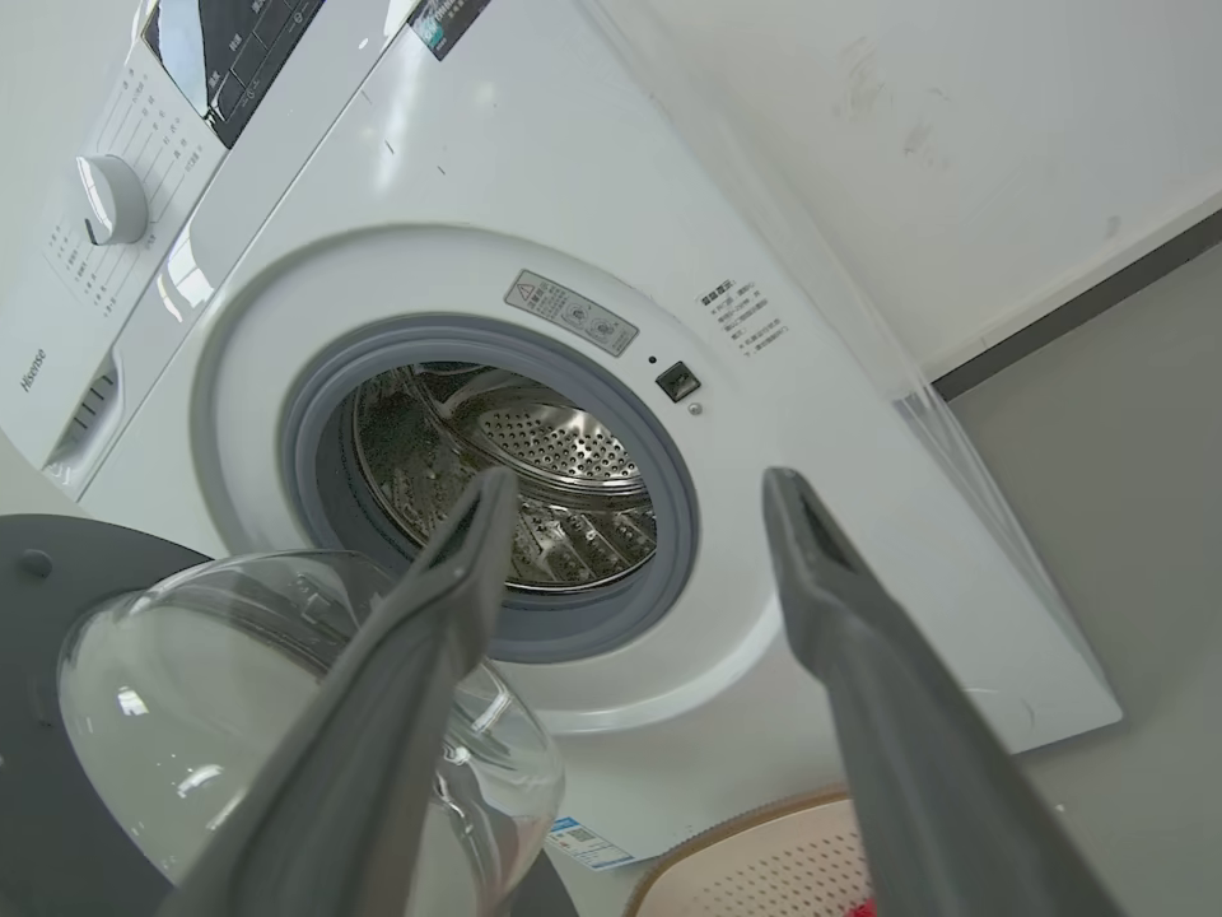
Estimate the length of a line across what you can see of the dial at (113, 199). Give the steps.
Actual span ~ 5.3 cm
Edge pixels: (108, 156), (118, 242)
Span in pixels = sqrt((118 - 108)**2 + (242 - 156)**2) = 87 px
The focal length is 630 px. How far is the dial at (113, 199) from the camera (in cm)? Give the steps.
Distance from the camera = focal length * actual span / span in pixels = 630 * 5.3 / 87 = 38.4 cm
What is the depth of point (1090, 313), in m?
0.893
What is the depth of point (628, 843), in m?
0.749
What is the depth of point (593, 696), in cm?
61.8
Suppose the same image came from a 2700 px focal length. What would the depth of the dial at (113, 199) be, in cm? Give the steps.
Distance from the camera = focal length * actual span / span in pixels = 2700 * 5.3 / 87 = 164.5 cm
